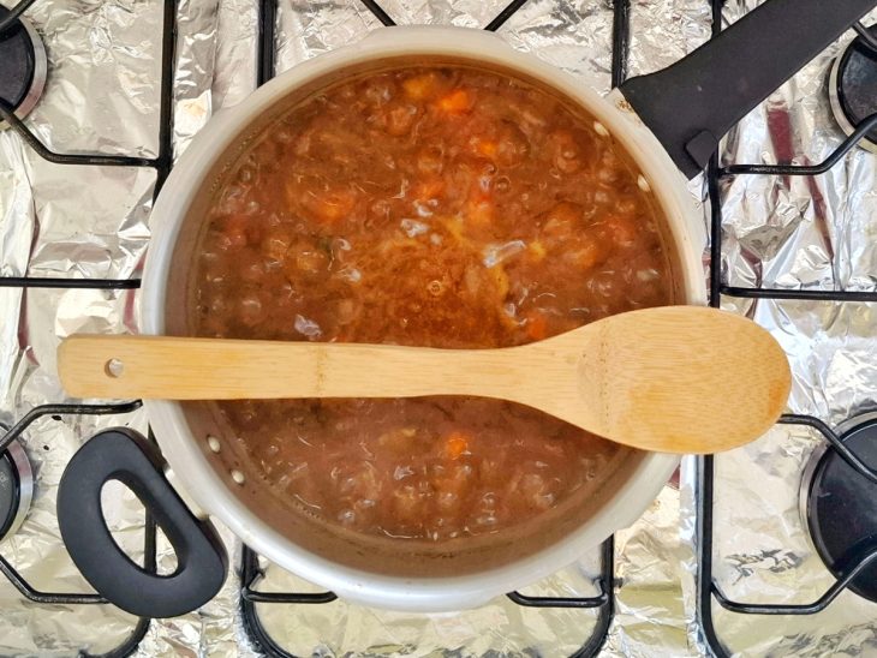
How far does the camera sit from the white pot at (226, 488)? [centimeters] In this image, the depth of the white pot at (226, 488) is roughly 52.8 centimeters.
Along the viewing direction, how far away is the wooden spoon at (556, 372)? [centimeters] The estimated depth of the wooden spoon at (556, 372) from the camera is 50.1 centimeters.
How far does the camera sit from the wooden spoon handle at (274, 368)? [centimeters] The z-distance from the camera to the wooden spoon handle at (274, 368) is 49.4 centimeters.
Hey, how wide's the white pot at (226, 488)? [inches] The physical width of the white pot at (226, 488) comes out to 9.4 inches.
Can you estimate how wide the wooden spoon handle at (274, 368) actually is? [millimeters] To fit around the wooden spoon handle at (274, 368), the fingers should spread 22 millimeters.
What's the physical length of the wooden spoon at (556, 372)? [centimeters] The true length of the wooden spoon at (556, 372), not its pixel size, is 29.8 centimeters.
